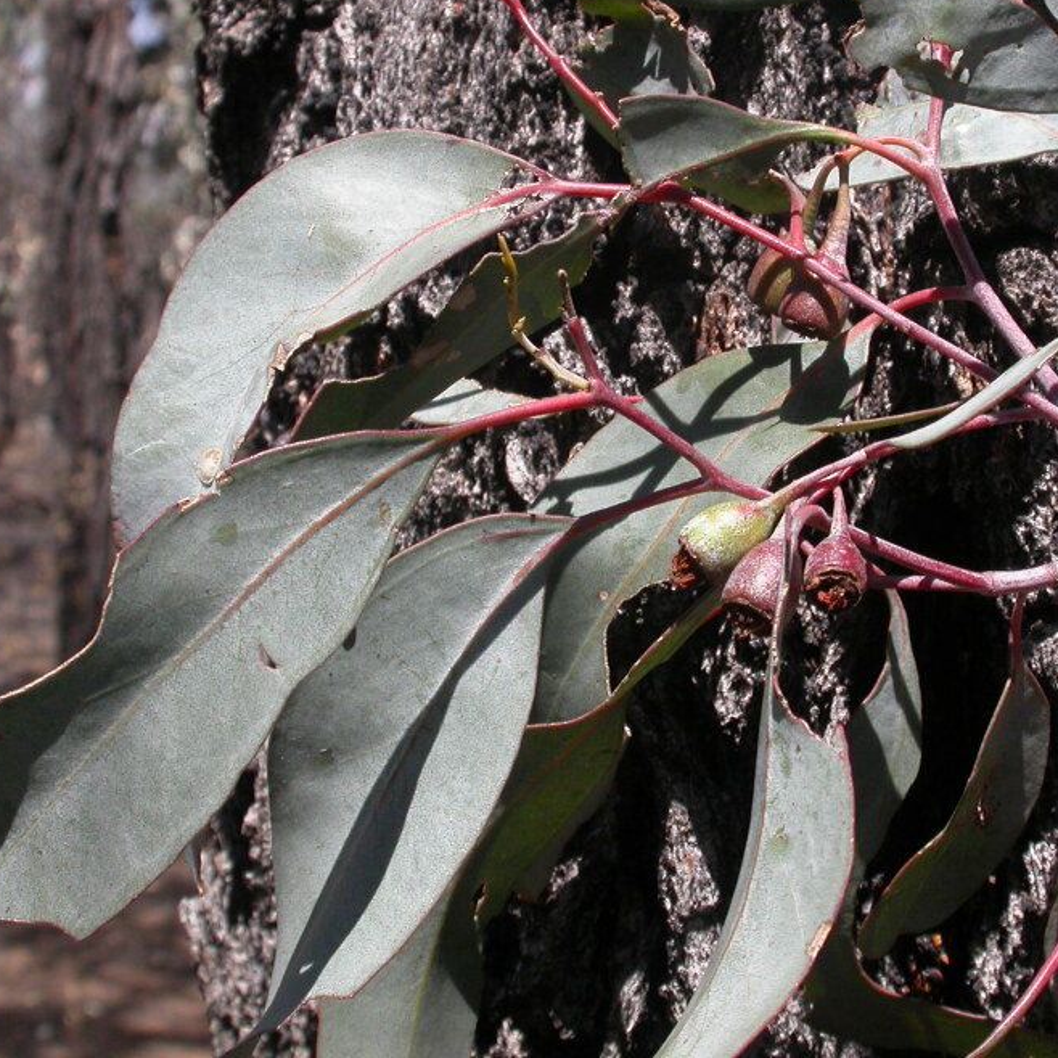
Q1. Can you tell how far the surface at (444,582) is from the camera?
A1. 10.0 in

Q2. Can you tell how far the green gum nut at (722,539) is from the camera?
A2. 9.0 in

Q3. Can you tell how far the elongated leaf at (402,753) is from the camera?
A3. 9.7 in

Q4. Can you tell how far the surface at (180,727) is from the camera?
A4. 9.2 in

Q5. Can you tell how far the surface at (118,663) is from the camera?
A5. 9.2 in

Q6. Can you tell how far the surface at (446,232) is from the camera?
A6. 10.0 in

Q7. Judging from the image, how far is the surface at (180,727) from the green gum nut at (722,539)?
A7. 2.5 in

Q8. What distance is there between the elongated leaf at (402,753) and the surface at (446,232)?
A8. 2.5 in

